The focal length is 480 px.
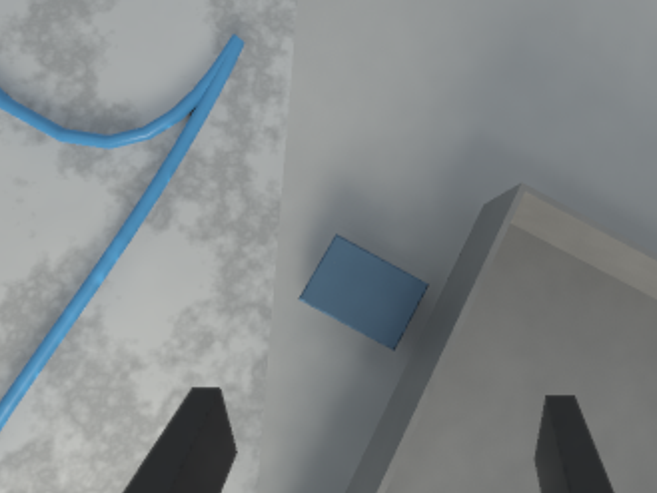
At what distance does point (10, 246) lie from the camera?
26.6 cm

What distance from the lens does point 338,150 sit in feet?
0.840

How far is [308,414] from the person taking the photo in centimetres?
25.0

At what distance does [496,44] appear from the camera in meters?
0.252

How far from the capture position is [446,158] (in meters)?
0.251

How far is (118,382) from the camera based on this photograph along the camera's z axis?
0.259 meters

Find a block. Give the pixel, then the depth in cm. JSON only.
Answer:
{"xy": [364, 292], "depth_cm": 23.1}

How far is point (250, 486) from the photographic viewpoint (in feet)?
0.823

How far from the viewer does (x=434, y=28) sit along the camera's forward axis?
25.6 cm
